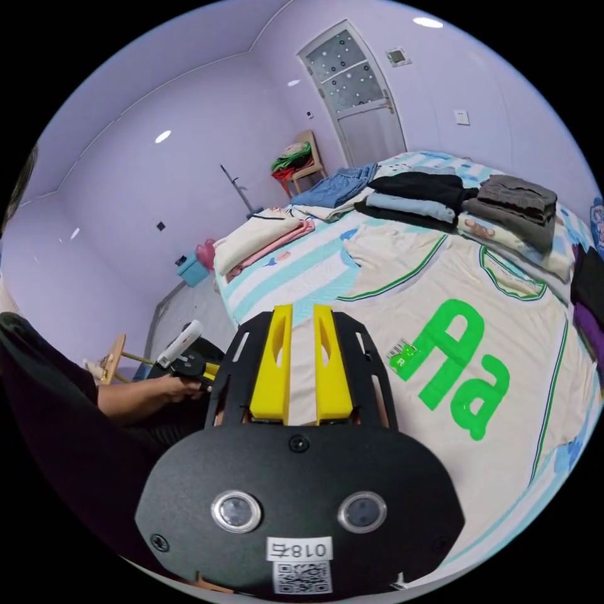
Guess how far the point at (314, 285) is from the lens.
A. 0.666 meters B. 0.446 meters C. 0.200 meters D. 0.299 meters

B. 0.446 meters

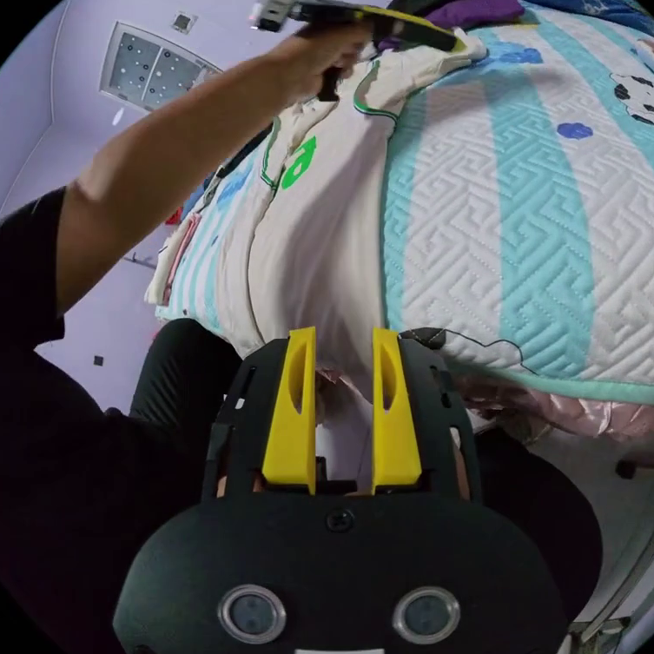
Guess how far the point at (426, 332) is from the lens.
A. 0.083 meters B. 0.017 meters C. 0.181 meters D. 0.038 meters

C. 0.181 meters

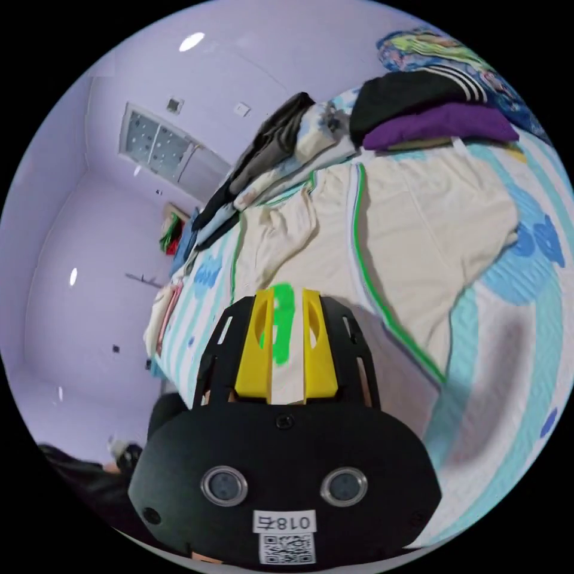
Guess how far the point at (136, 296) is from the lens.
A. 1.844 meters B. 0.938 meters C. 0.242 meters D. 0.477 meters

A. 1.844 meters

